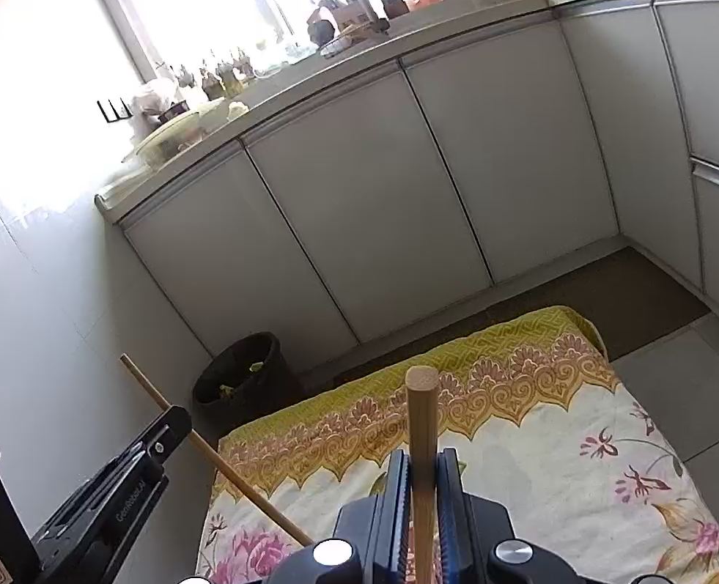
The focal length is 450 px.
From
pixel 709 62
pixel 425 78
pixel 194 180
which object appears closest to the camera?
pixel 709 62

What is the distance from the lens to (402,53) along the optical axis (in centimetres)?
92.4

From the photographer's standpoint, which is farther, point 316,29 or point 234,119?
point 316,29

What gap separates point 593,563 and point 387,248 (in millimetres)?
905

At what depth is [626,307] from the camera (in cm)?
98.9

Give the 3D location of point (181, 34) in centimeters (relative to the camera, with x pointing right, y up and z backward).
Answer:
(-70.4, 99.3, -143.0)

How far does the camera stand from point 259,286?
1.165m

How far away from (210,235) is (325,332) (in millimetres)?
405

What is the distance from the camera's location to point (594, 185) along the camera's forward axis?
106.3 cm

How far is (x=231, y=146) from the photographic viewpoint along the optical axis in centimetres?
100.5

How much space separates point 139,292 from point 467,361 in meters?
0.849

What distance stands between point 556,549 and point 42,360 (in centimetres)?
85.1

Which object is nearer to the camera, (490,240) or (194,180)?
(194,180)

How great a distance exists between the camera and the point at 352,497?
1.697 feet

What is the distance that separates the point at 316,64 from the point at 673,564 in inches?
61.28

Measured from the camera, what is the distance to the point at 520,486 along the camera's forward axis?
1.385 feet

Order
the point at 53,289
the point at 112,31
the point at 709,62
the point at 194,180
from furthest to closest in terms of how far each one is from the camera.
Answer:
the point at 112,31, the point at 194,180, the point at 53,289, the point at 709,62

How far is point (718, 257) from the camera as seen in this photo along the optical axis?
26.55 inches

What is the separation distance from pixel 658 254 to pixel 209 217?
1116 millimetres

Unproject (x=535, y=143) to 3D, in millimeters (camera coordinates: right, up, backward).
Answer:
(417, 380, -1015)

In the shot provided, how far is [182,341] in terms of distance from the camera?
1.149m

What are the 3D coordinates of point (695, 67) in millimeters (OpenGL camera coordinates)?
(511, 392, -513)
